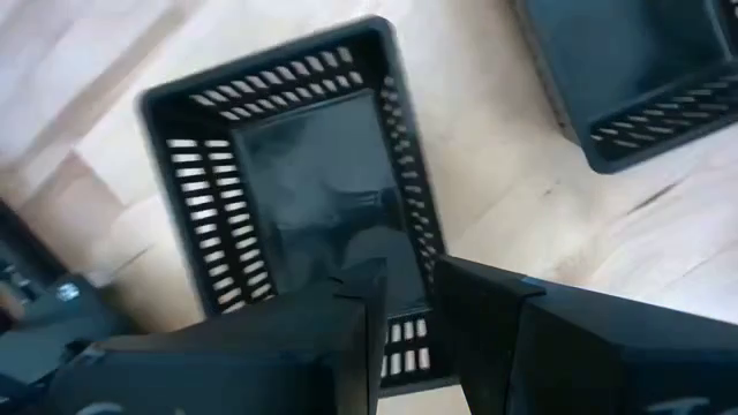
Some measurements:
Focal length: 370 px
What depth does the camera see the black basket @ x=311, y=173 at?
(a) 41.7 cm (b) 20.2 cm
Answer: b
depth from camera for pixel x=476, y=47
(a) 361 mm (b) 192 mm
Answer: b
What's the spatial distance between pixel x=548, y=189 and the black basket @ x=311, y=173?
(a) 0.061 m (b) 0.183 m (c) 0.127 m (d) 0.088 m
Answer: c
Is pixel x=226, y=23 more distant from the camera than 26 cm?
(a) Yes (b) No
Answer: b
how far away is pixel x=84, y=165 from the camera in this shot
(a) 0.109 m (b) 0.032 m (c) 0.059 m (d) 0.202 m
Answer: d
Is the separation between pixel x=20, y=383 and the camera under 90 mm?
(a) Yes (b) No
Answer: b
